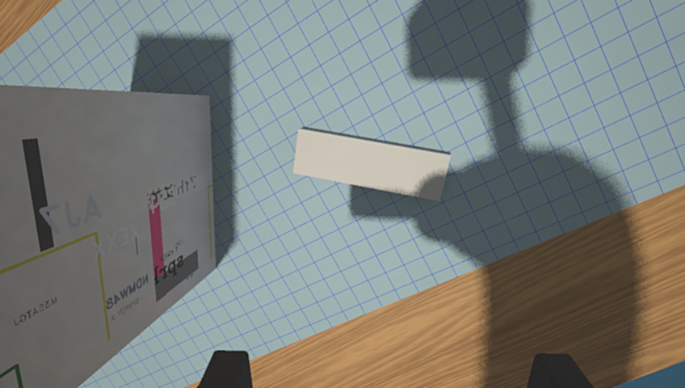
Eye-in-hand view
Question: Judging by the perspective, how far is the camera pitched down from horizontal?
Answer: Around 73 deg.

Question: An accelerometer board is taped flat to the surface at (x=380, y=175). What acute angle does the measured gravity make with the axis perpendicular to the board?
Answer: Around 0 deg.

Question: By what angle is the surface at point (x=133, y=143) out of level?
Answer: Around 90 deg.

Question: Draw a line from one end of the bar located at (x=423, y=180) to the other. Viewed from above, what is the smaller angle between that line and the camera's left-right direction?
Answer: Around 9 deg.

